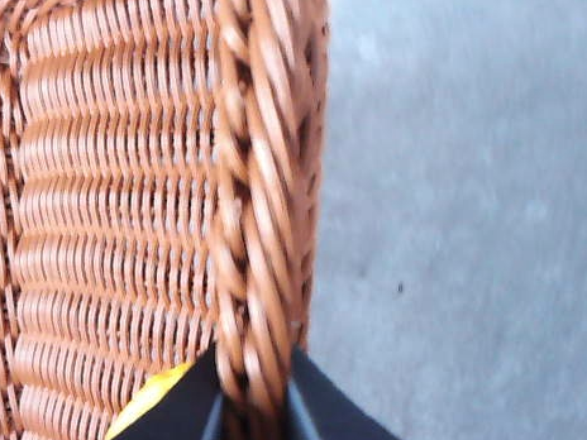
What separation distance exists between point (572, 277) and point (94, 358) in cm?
24.2

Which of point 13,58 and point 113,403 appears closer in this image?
point 113,403

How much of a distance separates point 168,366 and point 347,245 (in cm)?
18.8

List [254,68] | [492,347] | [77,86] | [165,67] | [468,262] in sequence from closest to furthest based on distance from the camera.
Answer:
[254,68] → [165,67] → [77,86] → [492,347] → [468,262]

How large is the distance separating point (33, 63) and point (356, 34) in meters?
0.247

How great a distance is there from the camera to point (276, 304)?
0.313 ft

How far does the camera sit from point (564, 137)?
1.101ft

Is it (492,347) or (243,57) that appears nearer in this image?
(243,57)

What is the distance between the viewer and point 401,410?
0.308 meters

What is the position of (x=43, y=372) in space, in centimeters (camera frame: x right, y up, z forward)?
(-9.7, -5.9, 21.5)

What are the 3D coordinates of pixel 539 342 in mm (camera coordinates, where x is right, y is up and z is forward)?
(126, -63, 300)

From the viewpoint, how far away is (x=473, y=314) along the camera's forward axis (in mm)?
315

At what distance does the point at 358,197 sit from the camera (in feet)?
1.189

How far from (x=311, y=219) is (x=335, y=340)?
0.234 metres

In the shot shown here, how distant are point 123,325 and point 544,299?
8.70 inches

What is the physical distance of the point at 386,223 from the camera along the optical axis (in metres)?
0.350

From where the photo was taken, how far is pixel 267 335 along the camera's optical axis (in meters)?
0.096

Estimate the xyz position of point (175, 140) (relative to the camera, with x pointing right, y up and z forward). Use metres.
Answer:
(-0.038, 0.025, 0.181)

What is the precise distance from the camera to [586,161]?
12.88 inches

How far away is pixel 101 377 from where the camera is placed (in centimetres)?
19.9

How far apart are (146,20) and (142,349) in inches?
4.32

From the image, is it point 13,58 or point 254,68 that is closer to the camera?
point 254,68

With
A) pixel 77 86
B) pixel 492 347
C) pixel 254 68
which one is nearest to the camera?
pixel 254 68
